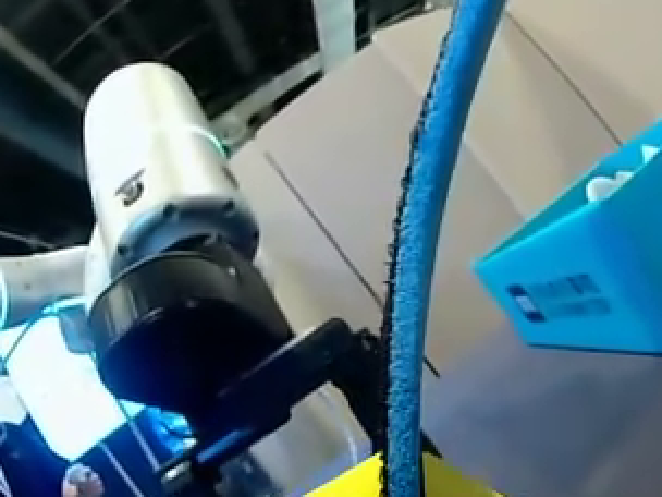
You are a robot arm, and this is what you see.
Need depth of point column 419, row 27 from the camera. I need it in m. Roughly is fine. That's 1.89 metres.
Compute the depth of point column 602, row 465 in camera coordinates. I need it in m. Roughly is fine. Depth: 0.24 metres.
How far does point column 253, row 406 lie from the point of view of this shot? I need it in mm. About 199 millimetres from the camera.
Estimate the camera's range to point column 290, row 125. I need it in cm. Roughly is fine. About 198 centimetres from the camera.
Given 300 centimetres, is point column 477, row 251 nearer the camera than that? yep
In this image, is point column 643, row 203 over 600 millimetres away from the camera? nope
